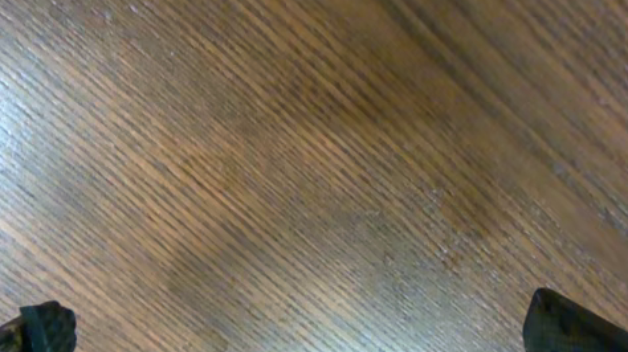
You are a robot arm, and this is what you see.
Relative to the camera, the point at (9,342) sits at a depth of 69 millimetres.
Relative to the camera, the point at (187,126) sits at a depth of 107 millimetres.
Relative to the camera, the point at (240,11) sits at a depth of 101 millimetres.
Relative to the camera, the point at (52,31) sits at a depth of 101 millimetres.
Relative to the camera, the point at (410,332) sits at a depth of 121 millimetres.
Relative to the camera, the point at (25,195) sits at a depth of 109 millimetres.
